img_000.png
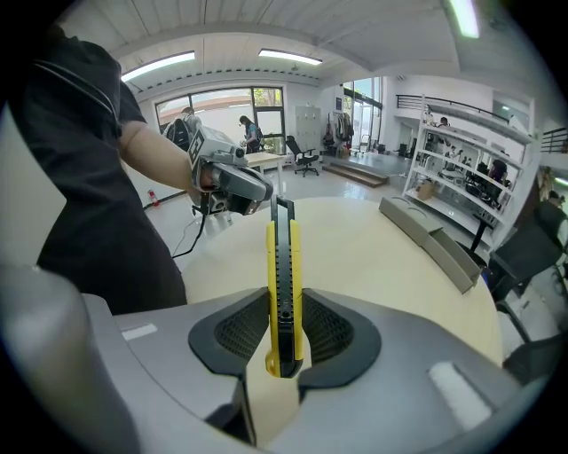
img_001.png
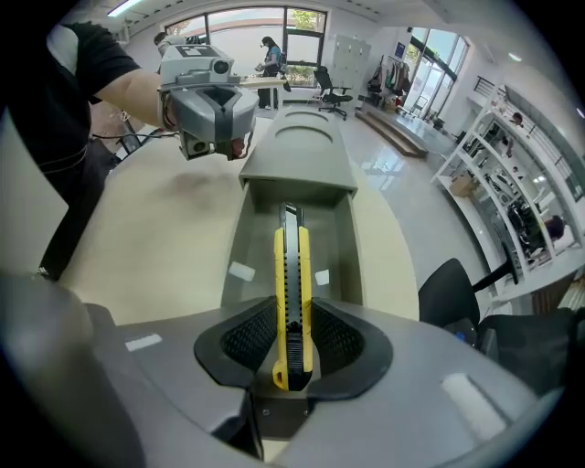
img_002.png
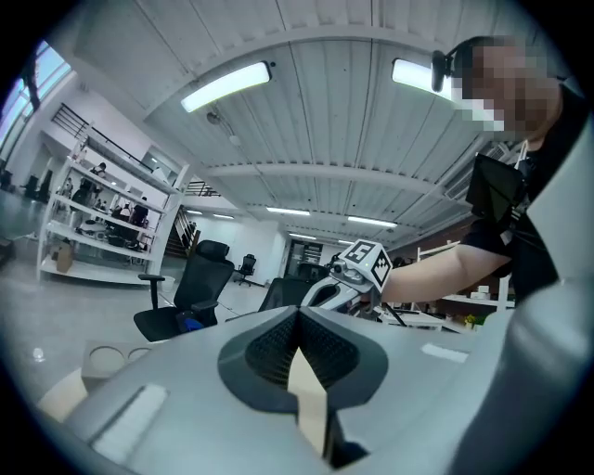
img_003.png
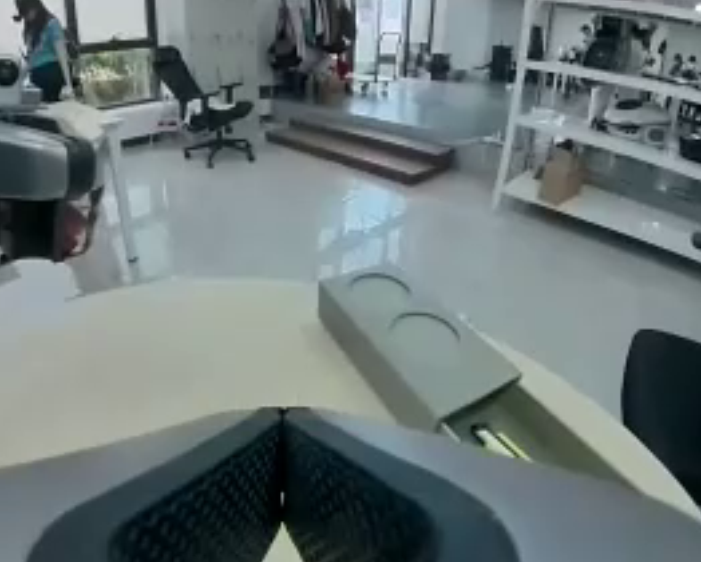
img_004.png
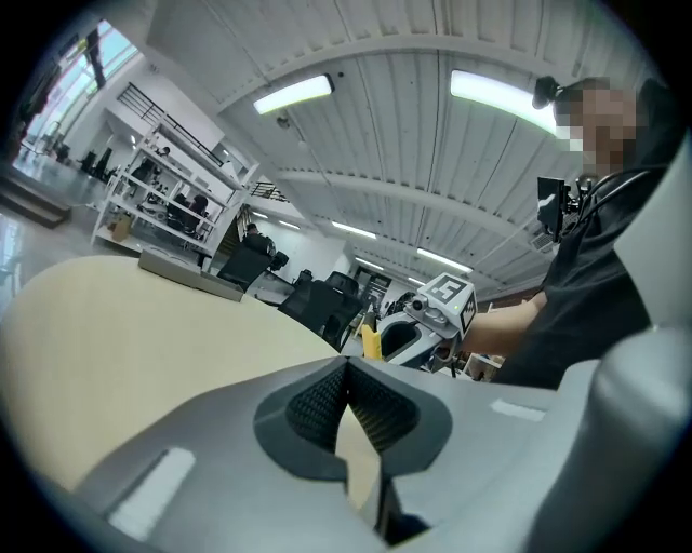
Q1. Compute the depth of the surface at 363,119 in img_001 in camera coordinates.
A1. 2.43 meters

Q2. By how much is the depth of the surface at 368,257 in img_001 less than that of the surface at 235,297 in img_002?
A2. 3.43 meters

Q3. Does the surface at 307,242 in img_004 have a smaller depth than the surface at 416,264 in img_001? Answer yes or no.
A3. no

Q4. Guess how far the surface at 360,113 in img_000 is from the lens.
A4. 4.42 meters

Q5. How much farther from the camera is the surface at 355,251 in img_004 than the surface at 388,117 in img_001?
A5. 3.13 meters

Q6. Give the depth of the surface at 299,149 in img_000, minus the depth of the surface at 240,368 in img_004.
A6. 3.09 meters

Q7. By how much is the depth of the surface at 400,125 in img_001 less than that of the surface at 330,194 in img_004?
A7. 1.48 meters

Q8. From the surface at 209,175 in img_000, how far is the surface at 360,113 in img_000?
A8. 7.27 meters

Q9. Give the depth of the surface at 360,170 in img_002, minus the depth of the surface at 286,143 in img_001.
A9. 1.96 meters

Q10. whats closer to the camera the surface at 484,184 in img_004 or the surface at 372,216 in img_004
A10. the surface at 484,184 in img_004

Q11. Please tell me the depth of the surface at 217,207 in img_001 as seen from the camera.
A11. 0.19 meters

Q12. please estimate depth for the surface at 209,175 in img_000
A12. 0.20 meters

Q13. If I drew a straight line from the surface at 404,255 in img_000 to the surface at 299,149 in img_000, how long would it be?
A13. 3.76 meters

